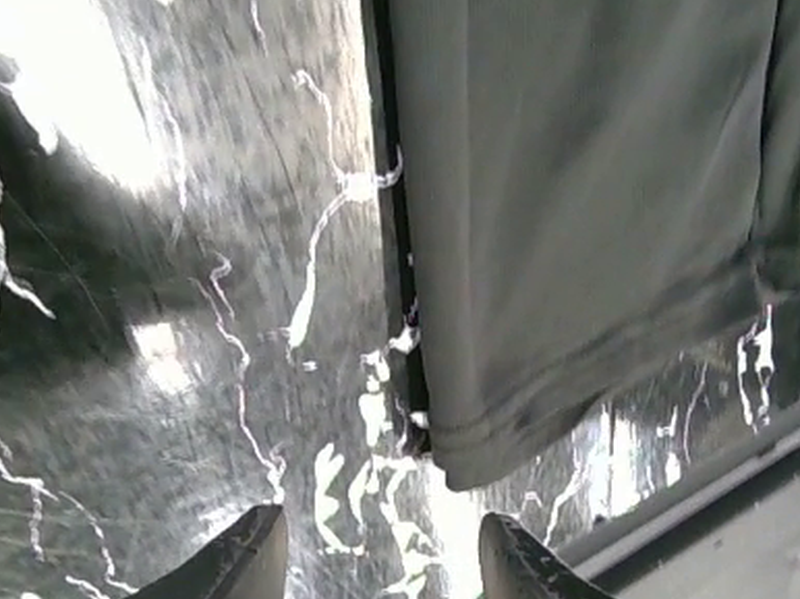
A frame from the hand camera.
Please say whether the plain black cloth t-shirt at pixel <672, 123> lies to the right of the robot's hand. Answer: yes
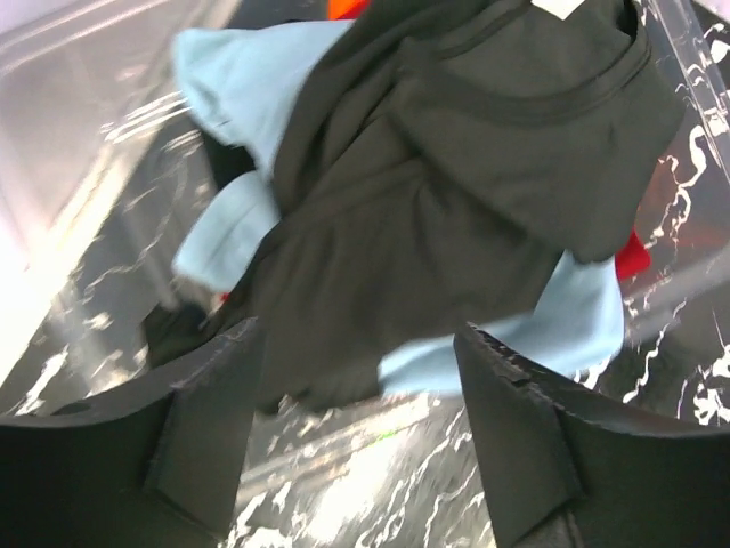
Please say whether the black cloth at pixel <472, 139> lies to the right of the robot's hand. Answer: yes
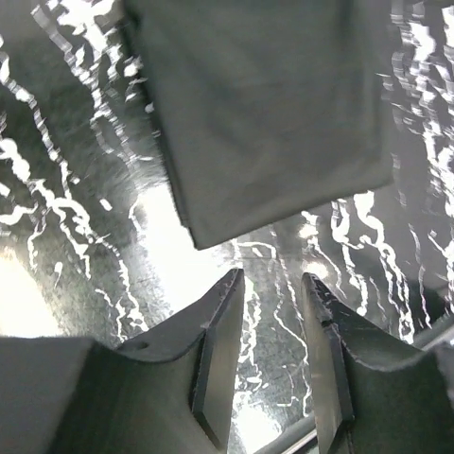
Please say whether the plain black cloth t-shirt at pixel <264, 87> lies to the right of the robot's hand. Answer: no
